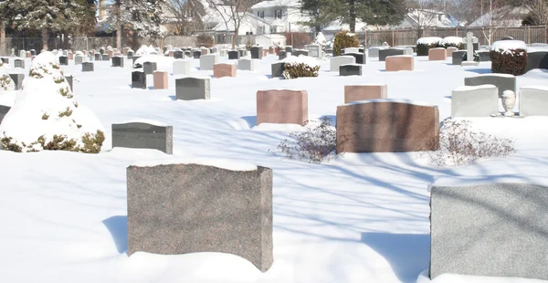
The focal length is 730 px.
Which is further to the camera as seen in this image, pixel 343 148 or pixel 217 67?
pixel 217 67

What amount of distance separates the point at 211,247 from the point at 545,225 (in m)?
2.52

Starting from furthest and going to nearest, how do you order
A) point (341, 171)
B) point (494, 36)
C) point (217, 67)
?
point (494, 36) → point (217, 67) → point (341, 171)

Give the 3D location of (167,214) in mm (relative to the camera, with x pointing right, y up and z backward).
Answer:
(-865, -590, -5930)

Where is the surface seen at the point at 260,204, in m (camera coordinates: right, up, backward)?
(-0.10, -0.47, -5.54)

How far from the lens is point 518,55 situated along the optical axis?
26203 mm

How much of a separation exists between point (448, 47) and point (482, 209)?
1553 inches

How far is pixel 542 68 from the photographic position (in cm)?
2723

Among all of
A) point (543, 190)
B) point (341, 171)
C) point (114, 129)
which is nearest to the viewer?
point (543, 190)

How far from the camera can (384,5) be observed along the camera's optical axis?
63.7 metres

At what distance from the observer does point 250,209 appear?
5.59 meters

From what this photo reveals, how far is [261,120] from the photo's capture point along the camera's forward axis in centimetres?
1616

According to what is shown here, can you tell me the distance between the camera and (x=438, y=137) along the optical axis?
38.8ft

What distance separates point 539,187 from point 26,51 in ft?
207

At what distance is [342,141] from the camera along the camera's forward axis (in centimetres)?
1198

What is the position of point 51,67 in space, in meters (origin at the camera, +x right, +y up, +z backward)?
(-3.76, 1.26, -12.33)

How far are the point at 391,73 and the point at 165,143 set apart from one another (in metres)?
19.1

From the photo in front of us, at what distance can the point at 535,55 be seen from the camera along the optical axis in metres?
27.3

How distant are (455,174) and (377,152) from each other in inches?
78.3

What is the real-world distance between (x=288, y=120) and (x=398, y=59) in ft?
53.2

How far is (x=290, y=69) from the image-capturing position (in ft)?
95.3

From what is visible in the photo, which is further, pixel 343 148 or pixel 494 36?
pixel 494 36

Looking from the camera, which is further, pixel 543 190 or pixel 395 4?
pixel 395 4
